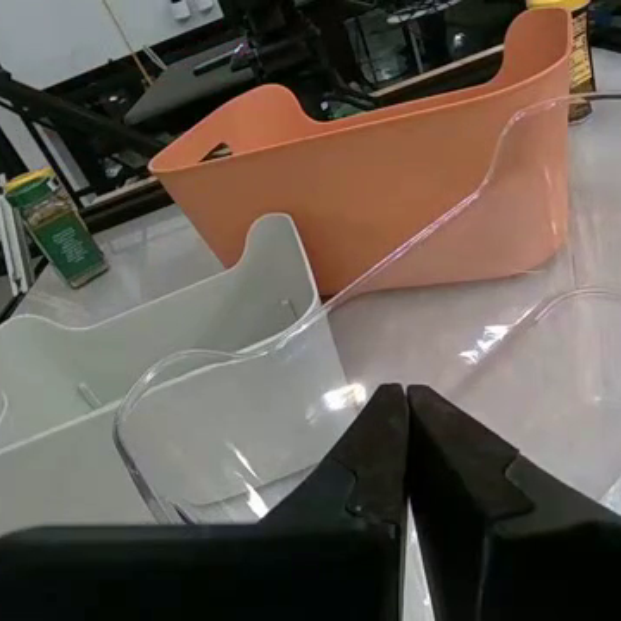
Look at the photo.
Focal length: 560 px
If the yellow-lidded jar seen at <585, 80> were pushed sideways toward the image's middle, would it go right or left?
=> left
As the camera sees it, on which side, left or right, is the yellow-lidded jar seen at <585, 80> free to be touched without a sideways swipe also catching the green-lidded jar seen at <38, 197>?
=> right
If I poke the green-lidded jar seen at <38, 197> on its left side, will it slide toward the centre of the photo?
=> yes
